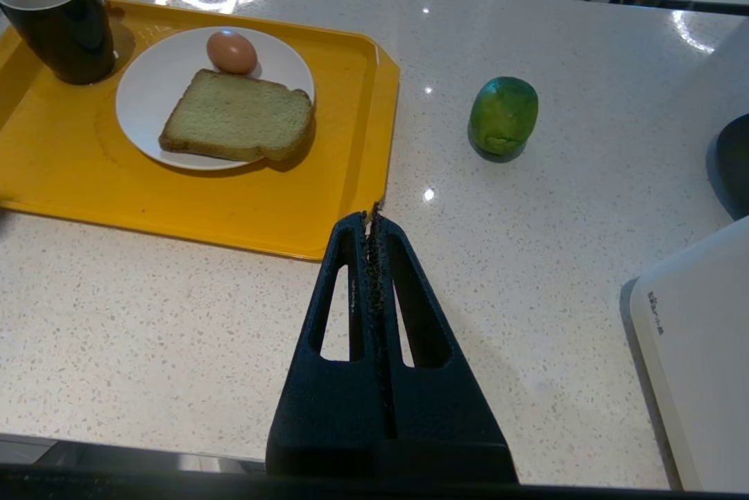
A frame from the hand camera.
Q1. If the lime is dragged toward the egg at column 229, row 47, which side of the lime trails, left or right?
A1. right

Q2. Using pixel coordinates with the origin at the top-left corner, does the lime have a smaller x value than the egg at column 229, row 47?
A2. no

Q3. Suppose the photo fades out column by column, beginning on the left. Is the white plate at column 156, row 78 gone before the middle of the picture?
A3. yes

